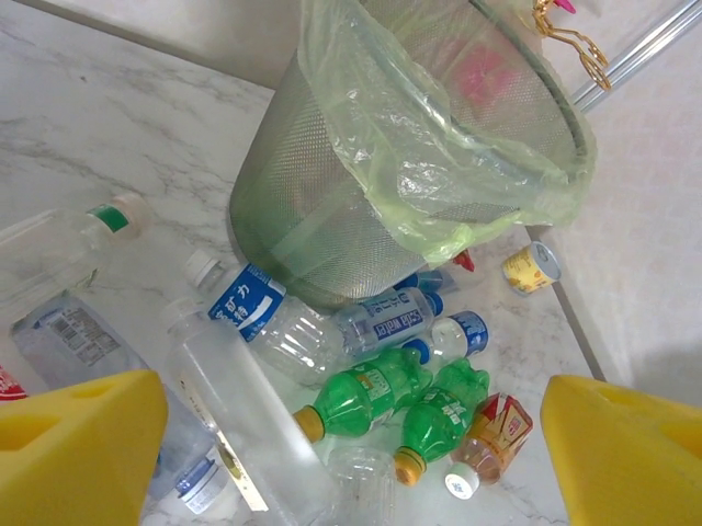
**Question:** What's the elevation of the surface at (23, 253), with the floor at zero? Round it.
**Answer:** Roughly 0.05 m

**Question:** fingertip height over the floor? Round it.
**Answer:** Roughly 0.30 m

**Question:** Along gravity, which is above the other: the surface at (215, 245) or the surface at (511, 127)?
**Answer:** The surface at (511, 127)

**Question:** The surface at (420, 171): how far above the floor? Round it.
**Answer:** Roughly 0.25 m

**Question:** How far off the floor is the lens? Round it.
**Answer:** Roughly 0.38 m

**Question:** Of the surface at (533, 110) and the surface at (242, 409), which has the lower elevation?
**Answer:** The surface at (242, 409)

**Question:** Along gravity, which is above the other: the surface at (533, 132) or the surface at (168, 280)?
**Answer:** The surface at (533, 132)

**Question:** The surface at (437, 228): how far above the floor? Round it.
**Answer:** Roughly 0.20 m

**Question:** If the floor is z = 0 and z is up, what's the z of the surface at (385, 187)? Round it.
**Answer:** Roughly 0.22 m

